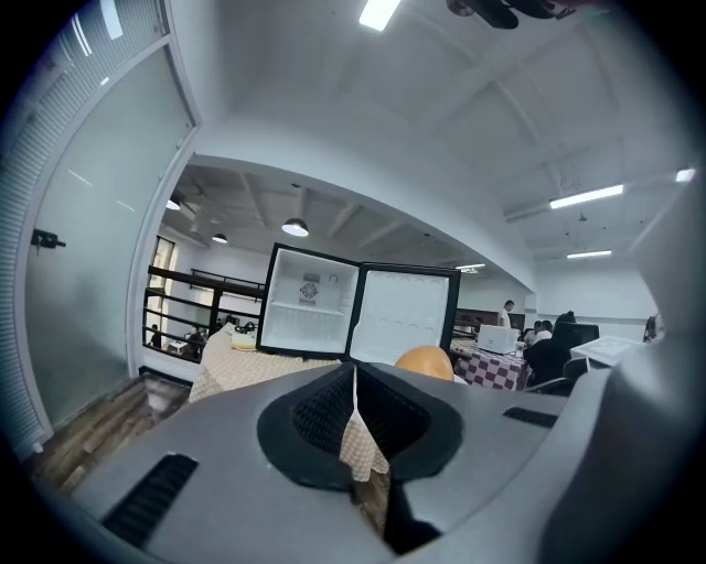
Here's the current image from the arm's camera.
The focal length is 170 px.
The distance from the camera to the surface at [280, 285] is 86 cm.
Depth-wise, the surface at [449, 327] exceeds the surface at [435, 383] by 47 cm.
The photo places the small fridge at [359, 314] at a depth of 72 cm.
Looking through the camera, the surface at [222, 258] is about 459 cm away.
